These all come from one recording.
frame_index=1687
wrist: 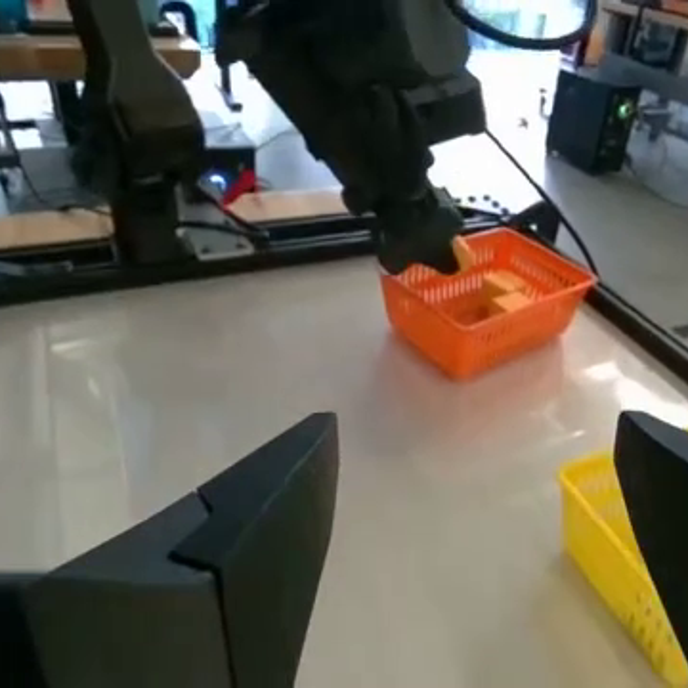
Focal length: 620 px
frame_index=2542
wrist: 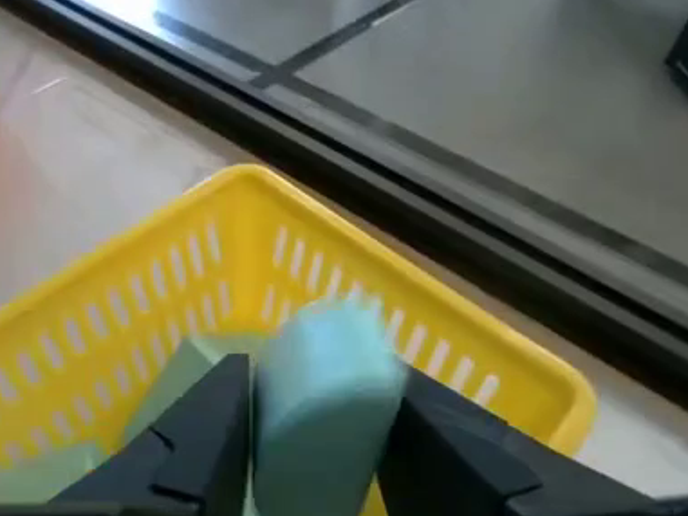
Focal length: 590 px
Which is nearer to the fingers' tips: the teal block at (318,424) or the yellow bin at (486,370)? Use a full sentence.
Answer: Out of the teal block at (318,424) and the yellow bin at (486,370), the TCP is closer to the teal block.
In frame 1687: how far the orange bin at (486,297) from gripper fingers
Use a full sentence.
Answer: The orange bin at (486,297) lies roughly 44.1 centimeters from the fingertips.
